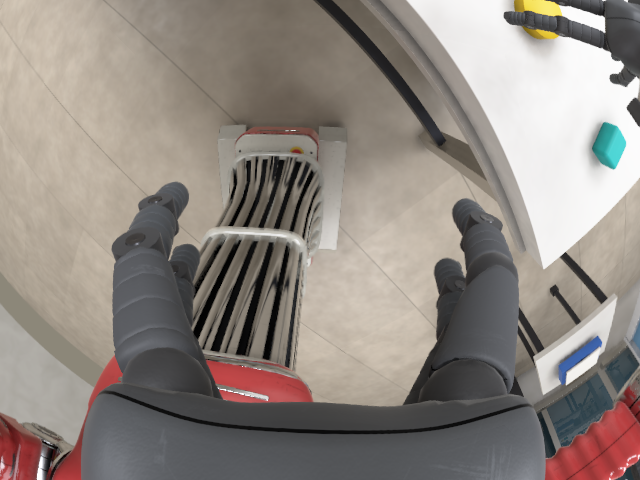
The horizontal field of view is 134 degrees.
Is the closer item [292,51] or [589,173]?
[589,173]

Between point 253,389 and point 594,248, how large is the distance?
235.9 centimetres

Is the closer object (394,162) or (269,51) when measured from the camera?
(269,51)

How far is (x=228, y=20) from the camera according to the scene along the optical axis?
0.781 metres

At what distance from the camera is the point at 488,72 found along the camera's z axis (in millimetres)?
251

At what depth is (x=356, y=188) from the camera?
1.161m

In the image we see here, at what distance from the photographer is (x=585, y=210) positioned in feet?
1.118

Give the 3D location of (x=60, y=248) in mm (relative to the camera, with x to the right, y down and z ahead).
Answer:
(-1923, 63, 1378)

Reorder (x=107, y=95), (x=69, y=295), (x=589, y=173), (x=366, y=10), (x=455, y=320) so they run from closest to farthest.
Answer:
(x=455, y=320)
(x=589, y=173)
(x=366, y=10)
(x=107, y=95)
(x=69, y=295)

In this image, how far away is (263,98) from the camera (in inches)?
37.88

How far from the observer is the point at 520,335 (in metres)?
1.479

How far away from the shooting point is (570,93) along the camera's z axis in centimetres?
24.2

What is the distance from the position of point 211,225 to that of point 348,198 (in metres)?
0.671

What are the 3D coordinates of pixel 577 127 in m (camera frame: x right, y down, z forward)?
(0.406, -0.177, 0.268)

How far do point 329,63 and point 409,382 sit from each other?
2334mm

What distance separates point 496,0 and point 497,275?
377 mm

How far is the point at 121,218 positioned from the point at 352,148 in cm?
128.2

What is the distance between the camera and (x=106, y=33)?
0.727 m

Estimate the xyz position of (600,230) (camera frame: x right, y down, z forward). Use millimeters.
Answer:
(2016, -68, 1221)

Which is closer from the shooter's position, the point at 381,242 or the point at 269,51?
the point at 269,51

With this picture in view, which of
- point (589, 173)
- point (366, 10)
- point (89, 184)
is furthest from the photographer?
point (89, 184)

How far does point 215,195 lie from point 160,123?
0.431 meters

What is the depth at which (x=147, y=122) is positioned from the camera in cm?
98.8
